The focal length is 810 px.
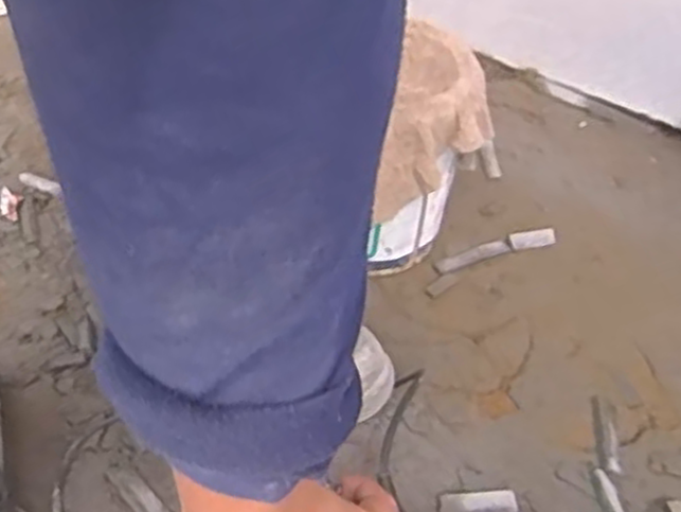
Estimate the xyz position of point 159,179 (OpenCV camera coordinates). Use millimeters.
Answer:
(-41, -17, 183)

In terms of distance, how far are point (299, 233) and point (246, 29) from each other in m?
0.050

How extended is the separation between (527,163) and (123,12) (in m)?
0.929

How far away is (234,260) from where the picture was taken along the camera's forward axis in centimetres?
19.0

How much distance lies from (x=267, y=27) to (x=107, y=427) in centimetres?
64.3

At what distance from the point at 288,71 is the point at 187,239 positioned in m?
0.048

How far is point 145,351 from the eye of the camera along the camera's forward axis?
22.4cm

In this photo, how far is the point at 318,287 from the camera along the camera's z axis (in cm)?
20.9

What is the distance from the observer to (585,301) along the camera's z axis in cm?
89.6

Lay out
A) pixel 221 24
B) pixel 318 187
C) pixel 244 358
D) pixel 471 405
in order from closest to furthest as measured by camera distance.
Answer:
pixel 221 24 → pixel 318 187 → pixel 244 358 → pixel 471 405

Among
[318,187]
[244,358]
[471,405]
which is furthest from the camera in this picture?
[471,405]

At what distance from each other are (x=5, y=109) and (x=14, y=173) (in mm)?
139

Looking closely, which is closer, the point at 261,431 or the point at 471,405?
the point at 261,431

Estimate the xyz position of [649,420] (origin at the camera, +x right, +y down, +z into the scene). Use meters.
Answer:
(0.294, 0.159, 0.805)

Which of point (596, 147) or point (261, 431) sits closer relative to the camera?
point (261, 431)

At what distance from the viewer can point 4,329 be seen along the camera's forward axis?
0.809 metres

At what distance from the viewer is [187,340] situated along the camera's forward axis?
212mm

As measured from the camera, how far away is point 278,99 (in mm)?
166

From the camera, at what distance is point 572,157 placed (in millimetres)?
1065

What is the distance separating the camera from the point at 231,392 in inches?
8.95

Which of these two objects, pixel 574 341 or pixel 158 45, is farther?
pixel 574 341

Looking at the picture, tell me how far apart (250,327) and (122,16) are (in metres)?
0.081

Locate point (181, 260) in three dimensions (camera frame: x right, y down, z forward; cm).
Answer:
(-3.8, 0.1, 19.3)
